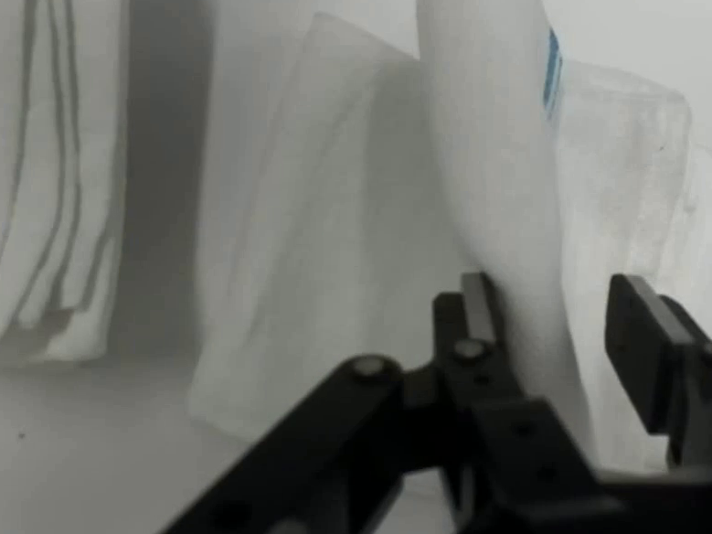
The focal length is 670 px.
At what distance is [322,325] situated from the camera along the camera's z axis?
0.25 metres

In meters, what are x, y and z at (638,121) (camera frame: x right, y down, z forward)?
(0.107, -0.055, 0.243)

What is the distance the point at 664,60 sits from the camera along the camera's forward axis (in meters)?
0.27

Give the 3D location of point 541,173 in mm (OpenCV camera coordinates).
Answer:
(46, -23, 161)

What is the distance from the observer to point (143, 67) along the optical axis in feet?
0.77

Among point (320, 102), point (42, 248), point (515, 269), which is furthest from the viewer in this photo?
point (320, 102)

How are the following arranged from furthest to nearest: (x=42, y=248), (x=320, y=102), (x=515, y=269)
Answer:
(x=320, y=102)
(x=42, y=248)
(x=515, y=269)

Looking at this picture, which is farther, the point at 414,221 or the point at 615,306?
the point at 414,221

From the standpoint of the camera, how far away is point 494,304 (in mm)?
160

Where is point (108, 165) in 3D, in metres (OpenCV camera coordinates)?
(-0.069, -0.029, 0.197)

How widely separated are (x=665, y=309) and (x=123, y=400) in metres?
0.18

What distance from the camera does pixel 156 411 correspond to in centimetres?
25.0

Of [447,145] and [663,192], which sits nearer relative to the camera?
[447,145]

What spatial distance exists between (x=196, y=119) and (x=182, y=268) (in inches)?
2.06

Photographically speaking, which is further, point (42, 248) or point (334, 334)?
point (334, 334)

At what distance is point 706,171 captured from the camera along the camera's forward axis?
27.1 centimetres

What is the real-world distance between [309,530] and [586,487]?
3.6 cm

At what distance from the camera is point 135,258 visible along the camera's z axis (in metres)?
0.24

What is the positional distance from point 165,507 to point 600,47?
0.24 m

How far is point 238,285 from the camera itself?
244mm

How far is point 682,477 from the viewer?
97mm
